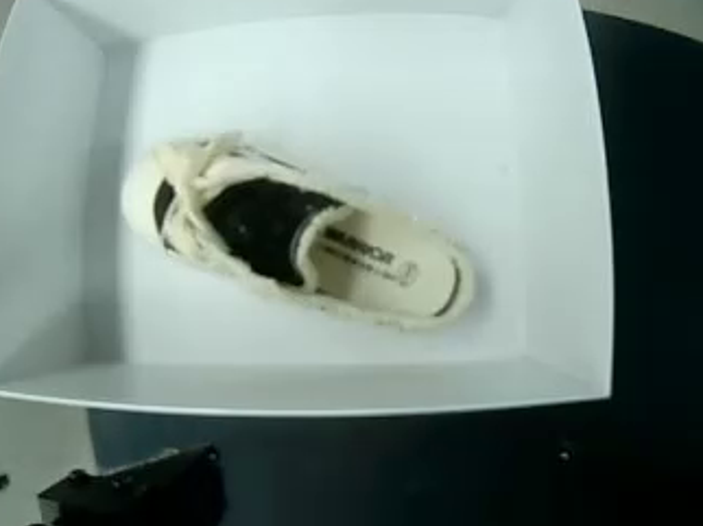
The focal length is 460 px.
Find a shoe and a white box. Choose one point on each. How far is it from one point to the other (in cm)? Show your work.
Shoe: at (225, 206), depth ≈ 28.2 cm
White box: at (389, 42), depth ≈ 33.9 cm
Offset across the image ≈ 18.4 cm
Depth offset = 33.9 - 28.2 = 5.7 cm
Straight-line distance = √(offset across the image² + depth offset²) = √(18.4² + 5.7²) = 19.3 cm
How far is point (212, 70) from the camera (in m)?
0.34
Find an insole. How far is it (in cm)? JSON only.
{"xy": [376, 260], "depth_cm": 31.3}
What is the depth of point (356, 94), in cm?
33.9
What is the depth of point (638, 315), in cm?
34.8
